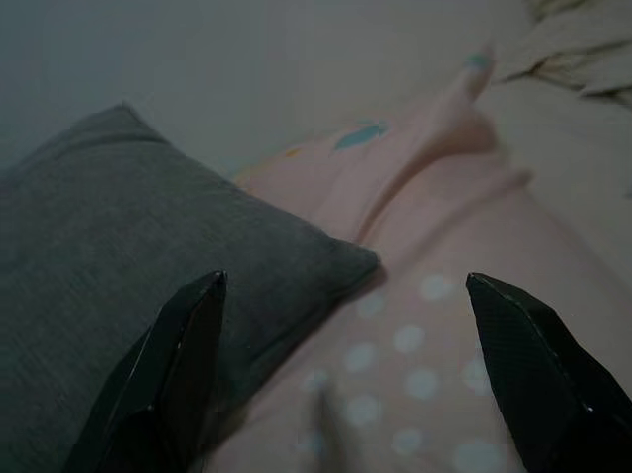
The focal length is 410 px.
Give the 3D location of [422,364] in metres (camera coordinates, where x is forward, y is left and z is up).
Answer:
(0.181, -0.046, -0.056)

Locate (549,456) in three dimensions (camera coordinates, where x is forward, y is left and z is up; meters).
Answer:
(0.075, -0.042, -0.040)

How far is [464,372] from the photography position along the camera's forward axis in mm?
173

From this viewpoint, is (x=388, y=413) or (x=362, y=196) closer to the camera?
(x=388, y=413)

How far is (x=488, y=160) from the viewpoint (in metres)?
0.276

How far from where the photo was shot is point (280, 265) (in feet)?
0.671

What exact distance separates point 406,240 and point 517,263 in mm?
55

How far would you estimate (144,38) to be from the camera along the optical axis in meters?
0.818

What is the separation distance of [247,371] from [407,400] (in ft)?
0.253

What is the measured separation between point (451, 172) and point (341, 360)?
136mm

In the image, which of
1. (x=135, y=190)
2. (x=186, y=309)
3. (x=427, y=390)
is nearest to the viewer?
(x=186, y=309)

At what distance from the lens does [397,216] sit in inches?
9.24

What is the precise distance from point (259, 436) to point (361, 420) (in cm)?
5.1

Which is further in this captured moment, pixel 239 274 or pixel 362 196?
pixel 362 196

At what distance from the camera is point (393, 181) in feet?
0.859

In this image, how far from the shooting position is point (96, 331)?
0.544 feet

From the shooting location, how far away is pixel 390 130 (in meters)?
0.337

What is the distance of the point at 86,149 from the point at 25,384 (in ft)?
0.594

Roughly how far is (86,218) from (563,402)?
21.8cm

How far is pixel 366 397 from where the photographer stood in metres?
0.186

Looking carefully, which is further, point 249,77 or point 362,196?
point 249,77

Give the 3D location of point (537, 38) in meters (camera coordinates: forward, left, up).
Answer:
(0.912, -0.493, 0.442)

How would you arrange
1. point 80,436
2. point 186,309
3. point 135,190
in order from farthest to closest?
1. point 135,190
2. point 186,309
3. point 80,436
